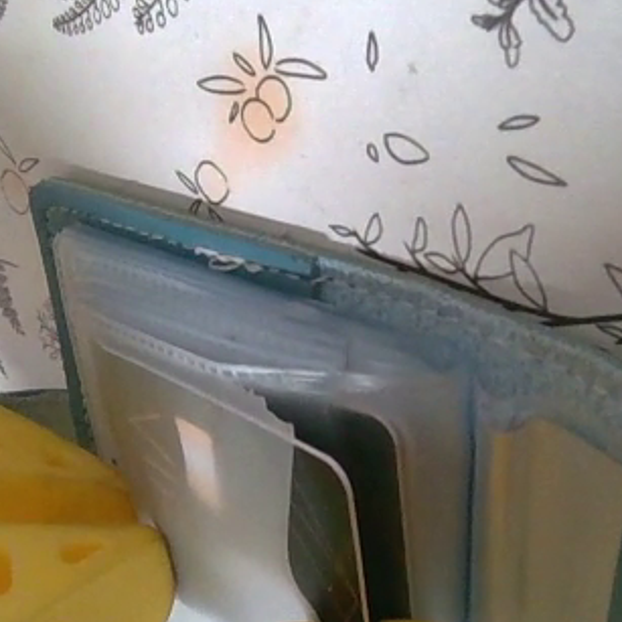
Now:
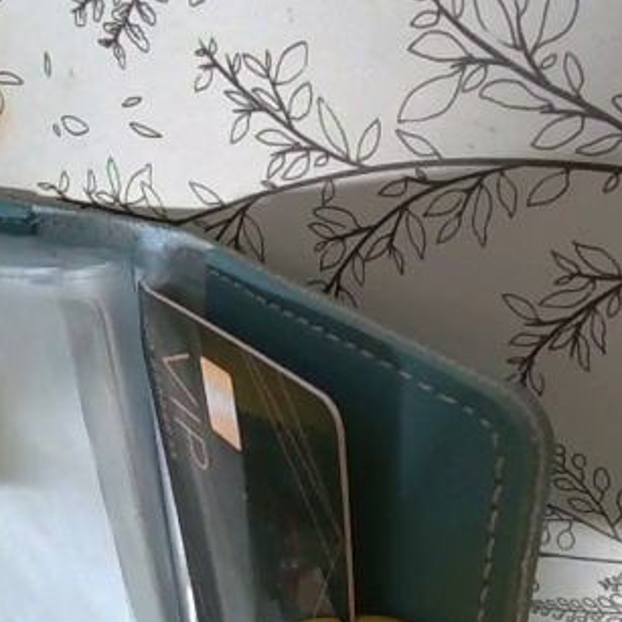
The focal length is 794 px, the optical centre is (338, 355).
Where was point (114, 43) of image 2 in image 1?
[503, 23]
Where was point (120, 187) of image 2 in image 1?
[470, 251]
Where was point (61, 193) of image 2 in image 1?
[367, 244]
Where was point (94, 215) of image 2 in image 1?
[418, 286]
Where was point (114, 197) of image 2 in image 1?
[457, 265]
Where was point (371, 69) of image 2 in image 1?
out of view
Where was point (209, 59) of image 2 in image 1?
out of view
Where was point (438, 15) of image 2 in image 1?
out of view
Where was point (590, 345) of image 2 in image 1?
out of view
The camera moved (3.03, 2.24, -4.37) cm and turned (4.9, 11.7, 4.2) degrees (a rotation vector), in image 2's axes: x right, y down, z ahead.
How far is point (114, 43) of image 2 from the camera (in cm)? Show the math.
Match in image 1: (503, 23)
Lens distortion: small
With the camera's turn undone = (503, 23) rotated by (-4.9, -11.7, -4.2) degrees = (315, 101)
Parallax in x = 315 - 114 = 201 px
Pixels from centre = 315 - 338 = -23 px
Depth = (focal length * move right - pixels from centre * move ahead) / parallax = (794 * 3.03 - (-23) * (-4.37)) / 201 = (2405.82 - 100.51) / 201 = 2305.31 / 201 = 11.5 cm
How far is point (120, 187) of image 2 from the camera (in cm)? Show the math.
Match in image 1: (470, 251)
Lens distortion: small
With the camera's turn undone = (470, 251) rotated by (-4.9, -11.7, -4.2) degrees = (301, 317)
Parallax in x = 301 - 120 = 181 px
Pixels from centre = 301 - 338 = -37 px
Depth = (focal length * move right - pixels from centre * move ahead) / parallax = (794 * 3.03 - (-37) * (-4.37)) / 181 = (2405.82 - 161.69) / 181 = 2244.13 / 181 = 12.4 cm
